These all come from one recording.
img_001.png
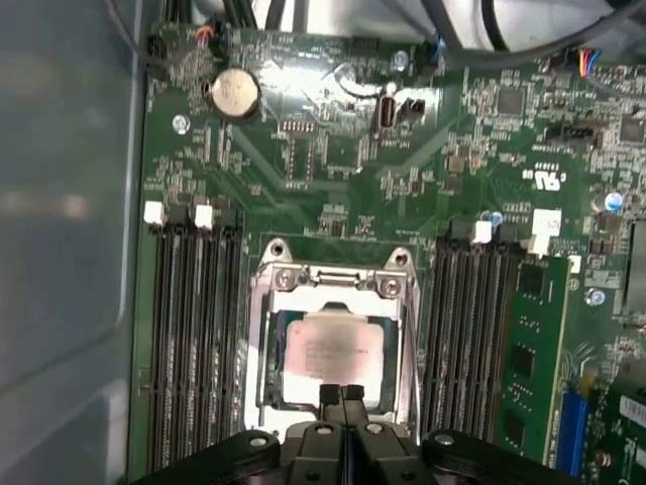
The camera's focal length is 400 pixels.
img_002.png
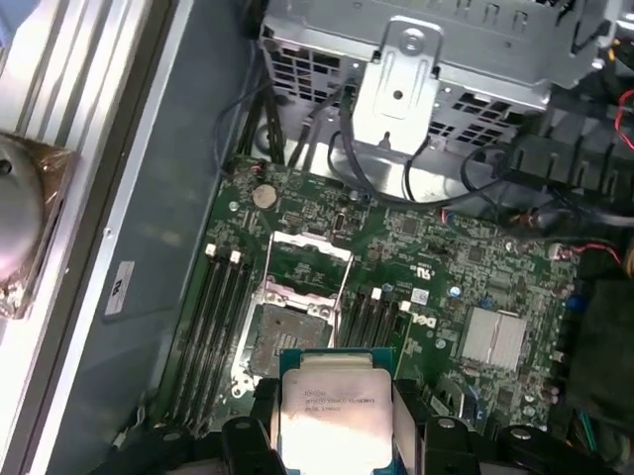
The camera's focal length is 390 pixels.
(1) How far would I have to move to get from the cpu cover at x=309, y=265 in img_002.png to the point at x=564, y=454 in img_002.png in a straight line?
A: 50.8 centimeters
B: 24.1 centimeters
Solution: B
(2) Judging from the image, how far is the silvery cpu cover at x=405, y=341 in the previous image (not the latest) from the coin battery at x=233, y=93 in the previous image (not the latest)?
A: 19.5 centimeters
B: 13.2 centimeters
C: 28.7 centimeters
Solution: B
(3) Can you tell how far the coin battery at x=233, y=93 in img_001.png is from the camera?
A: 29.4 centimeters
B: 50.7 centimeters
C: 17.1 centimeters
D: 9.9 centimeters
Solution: C
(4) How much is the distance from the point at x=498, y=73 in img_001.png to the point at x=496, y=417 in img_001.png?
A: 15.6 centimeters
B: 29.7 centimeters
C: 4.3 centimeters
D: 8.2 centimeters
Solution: A
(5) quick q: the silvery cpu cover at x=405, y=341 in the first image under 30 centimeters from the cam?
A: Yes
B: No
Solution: A
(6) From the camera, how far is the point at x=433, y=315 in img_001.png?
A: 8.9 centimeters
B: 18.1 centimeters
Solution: B
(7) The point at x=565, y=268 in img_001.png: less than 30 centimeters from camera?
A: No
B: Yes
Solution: B
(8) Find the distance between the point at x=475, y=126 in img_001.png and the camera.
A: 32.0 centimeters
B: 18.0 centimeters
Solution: B
